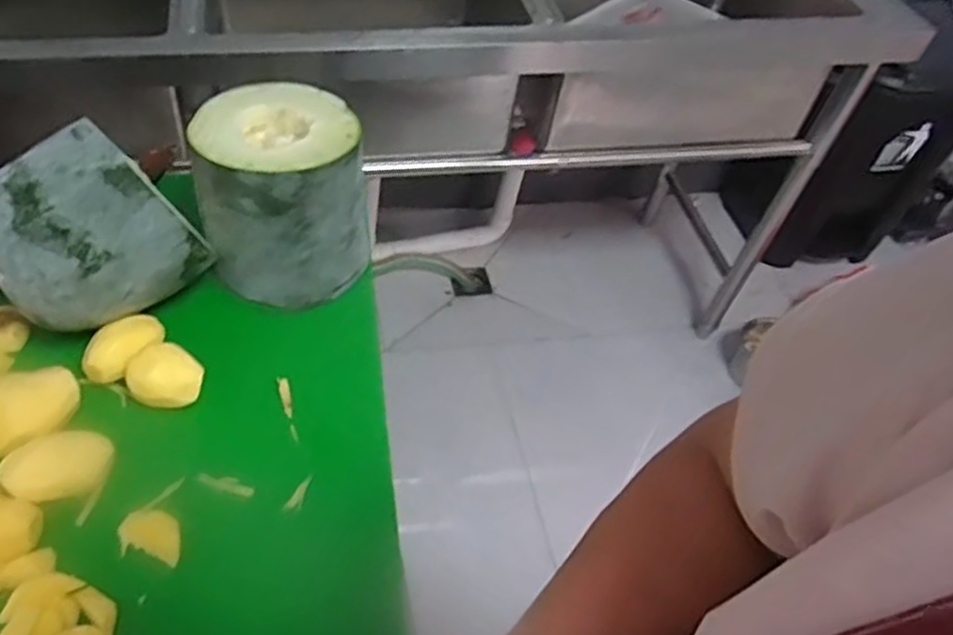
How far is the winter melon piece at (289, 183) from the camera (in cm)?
69.7
